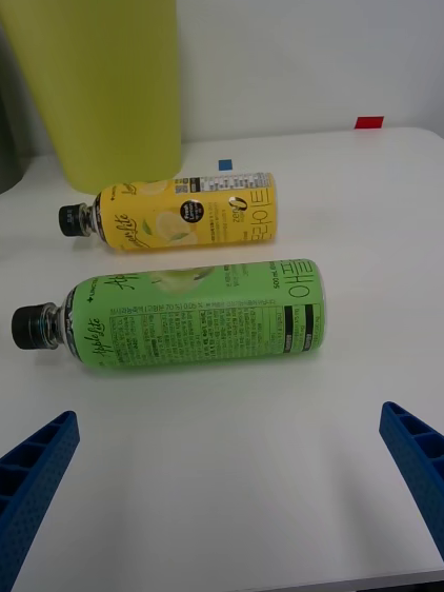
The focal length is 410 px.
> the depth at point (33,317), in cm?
27.5 centimetres
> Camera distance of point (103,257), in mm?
408 millimetres
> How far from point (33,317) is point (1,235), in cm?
23.2 centimetres
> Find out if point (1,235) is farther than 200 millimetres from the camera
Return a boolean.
true
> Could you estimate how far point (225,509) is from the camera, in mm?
214 millimetres
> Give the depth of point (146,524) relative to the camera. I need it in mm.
210 millimetres
